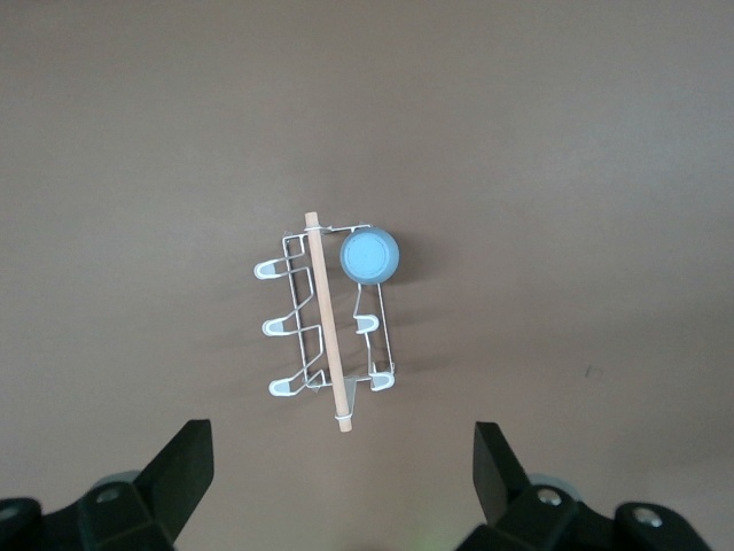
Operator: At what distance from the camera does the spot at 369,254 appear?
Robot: 50.1 cm, roughly.
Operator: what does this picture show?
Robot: a white wire rack with a wooden bar along it and a round blue object on one of its spots, sitting on a plain grayish-brown surface with two black gripper fingers at the bottom of the view.
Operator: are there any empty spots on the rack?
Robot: yes, several
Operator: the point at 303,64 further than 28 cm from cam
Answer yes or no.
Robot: Yes.
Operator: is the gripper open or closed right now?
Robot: it's open
